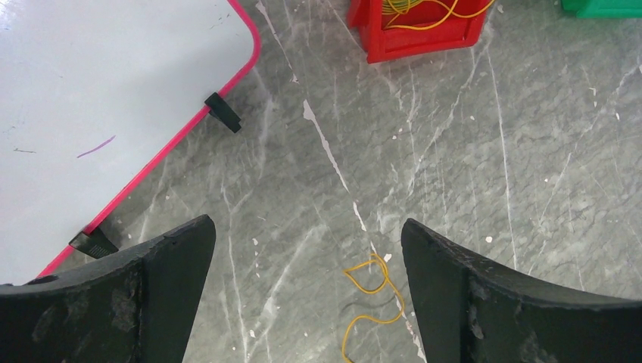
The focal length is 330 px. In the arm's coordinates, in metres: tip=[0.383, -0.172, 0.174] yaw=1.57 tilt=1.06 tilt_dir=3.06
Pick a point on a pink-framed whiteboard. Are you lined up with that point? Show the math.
Pink-framed whiteboard: pixel (90, 113)
Where the gripper would land if lowered straight down: (288, 229)
Offset right in the picture ~ -0.148 m
Offset up in the picture ~ 0.079 m
Picture right, in the arm's axes = (cos(yaw), sin(yaw)) = (cos(1.57), sin(1.57)) = (0.001, 1.000)
Picture up, in the arm's axes = (-sin(yaw), cos(yaw)) = (-1.000, 0.001)
Move = offset right * picture right + offset up * picture up = -0.148 * (0.001, 1.000) + 0.079 * (-1.000, 0.001) = (-0.079, -0.148) m
Target = tip + move = (0.383, -0.172) + (-0.079, -0.148) = (0.304, -0.320) m
Distance to move = sqrt((-0.079)**2 + (-0.148)**2) = 0.168 m
Lined up (within 0.02 m)? 0.168 >= 0.02, so no
